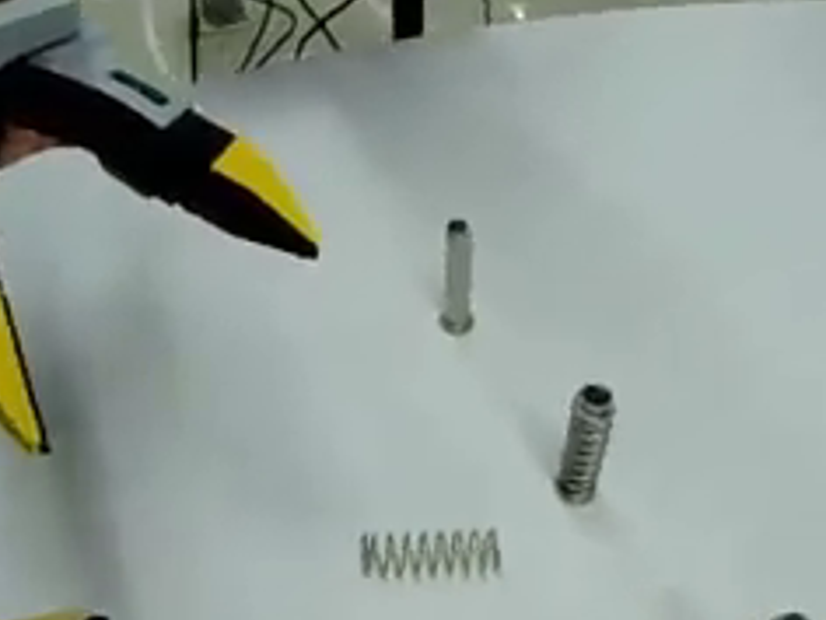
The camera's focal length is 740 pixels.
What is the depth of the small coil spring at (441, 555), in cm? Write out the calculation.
True size ≈ 5.2 cm
Edge pixels: (361, 558), (498, 553)
Size in pixels = √((498 - 361)² + (558 - 553)²) = 137 px
Depth = focal length × true size / size in pixels = 740 × 5.2 / 137 = 28.1 cm
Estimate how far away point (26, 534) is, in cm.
26.2
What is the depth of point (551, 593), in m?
0.258
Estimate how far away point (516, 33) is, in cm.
66.6
